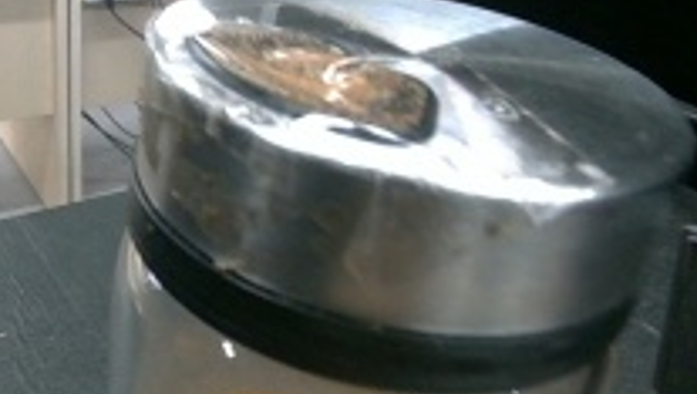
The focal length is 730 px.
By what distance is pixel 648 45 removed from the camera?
1.123 meters

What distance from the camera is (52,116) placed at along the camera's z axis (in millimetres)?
1612

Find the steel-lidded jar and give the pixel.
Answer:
(375, 298)

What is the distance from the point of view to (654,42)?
1.115 m

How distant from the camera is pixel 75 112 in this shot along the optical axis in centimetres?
161.0

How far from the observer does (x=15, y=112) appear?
1.549m
